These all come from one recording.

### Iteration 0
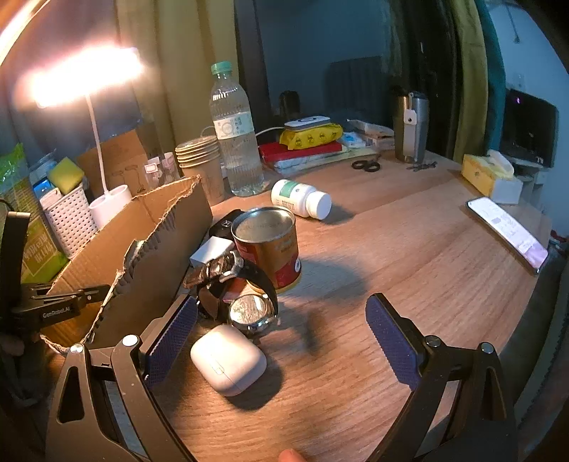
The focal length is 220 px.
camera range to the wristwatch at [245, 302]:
18.6 cm
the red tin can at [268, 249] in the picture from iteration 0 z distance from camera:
16.5 cm
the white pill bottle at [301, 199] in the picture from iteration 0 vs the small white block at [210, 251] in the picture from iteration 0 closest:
The small white block

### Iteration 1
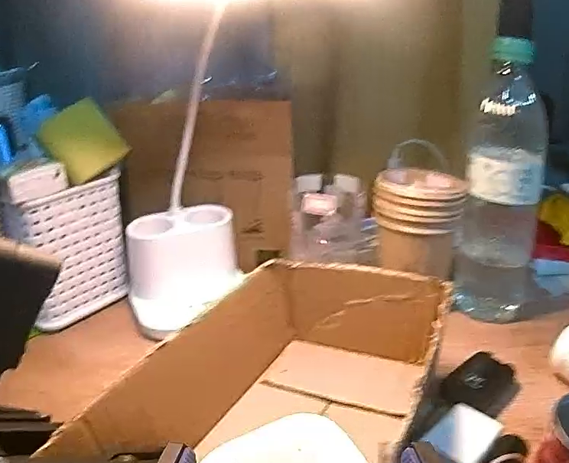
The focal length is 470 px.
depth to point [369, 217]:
38.2 cm
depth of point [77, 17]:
46.8 cm
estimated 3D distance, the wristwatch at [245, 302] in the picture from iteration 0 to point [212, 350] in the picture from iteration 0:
6.1 cm
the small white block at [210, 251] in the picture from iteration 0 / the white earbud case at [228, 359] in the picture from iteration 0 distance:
12.7 cm
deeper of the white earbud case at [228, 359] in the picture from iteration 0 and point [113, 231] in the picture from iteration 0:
Point [113, 231] in the picture from iteration 0
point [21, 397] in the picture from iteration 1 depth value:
28.4 cm
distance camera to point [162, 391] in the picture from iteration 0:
12.0 cm
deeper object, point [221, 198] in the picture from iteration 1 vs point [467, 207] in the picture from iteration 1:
Point [221, 198] in the picture from iteration 1
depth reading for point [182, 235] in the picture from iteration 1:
37.5 cm
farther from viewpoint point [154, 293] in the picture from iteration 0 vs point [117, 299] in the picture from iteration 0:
Point [154, 293] in the picture from iteration 0
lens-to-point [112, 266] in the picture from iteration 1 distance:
39.6 cm
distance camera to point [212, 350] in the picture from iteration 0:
13.0 cm
